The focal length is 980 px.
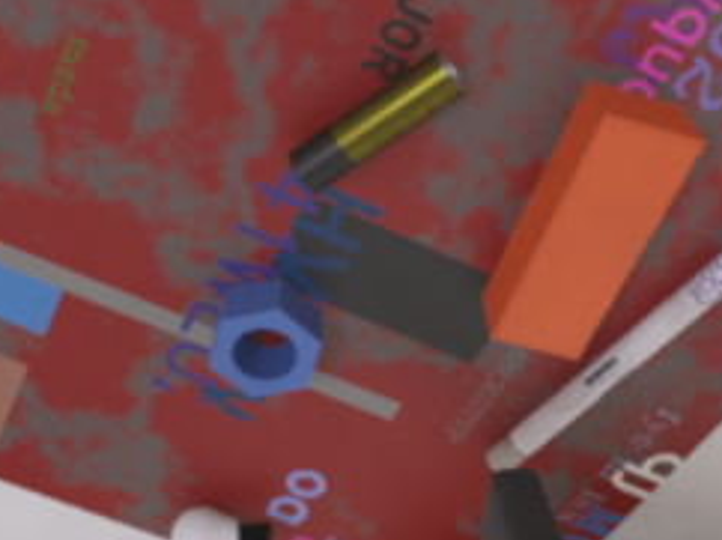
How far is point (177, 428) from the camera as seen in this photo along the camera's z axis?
1.129ft

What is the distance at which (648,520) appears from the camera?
14.70 inches

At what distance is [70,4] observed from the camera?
25.9cm

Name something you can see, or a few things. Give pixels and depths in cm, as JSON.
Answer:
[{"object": "nut", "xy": [267, 359], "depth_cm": 31.9}, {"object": "battery", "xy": [377, 120], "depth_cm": 26.5}, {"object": "bulb", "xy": [216, 538], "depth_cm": 35.1}, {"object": "pen", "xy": [639, 344], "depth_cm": 31.5}, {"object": "block", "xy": [589, 219], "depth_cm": 27.1}]

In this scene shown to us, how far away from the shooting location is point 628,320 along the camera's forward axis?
320 mm

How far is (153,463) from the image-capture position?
35.4cm

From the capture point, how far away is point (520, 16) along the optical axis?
0.264 meters

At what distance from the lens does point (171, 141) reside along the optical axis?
28.2 centimetres
